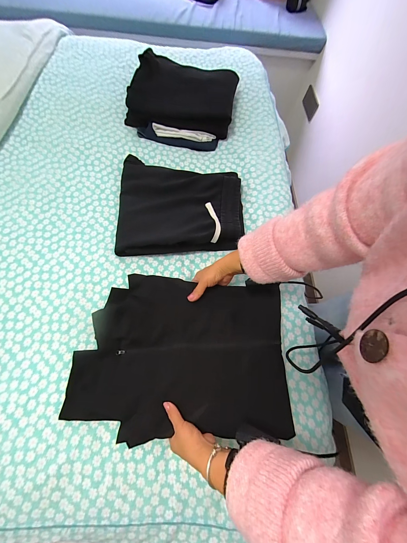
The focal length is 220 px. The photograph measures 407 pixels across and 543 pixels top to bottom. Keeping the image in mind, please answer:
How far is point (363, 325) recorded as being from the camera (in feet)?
0.747

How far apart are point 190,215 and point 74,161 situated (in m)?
0.390

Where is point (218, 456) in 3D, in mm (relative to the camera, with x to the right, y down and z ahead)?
(22, 269, 325)

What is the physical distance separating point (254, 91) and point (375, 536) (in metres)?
1.078

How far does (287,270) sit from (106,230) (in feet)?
1.529

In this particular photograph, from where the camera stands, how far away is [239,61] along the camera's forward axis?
2.869 ft

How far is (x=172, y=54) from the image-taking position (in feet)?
2.847

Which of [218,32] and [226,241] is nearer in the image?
[226,241]

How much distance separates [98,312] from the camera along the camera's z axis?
466mm

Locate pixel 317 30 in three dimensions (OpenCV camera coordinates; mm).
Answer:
(757, -1601, 1480)

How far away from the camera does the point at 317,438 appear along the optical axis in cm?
43.4

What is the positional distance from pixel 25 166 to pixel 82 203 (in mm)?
206

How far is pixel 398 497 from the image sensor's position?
7.88 inches

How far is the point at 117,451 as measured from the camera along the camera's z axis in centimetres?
41.7

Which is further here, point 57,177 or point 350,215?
point 57,177

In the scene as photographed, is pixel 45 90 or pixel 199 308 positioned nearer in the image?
pixel 199 308

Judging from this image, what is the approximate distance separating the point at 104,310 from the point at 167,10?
63.92 inches

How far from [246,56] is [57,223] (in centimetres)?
98.8

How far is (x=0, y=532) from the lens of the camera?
1.268ft

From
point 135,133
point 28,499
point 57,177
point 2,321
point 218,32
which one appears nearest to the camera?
point 28,499

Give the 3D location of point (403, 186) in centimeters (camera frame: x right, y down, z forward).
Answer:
(18.2, -7.7, 20.2)

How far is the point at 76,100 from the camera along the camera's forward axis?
2.350ft

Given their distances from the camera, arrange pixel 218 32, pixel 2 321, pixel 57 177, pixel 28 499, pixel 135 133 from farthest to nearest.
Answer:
pixel 218 32 > pixel 135 133 > pixel 57 177 > pixel 2 321 > pixel 28 499
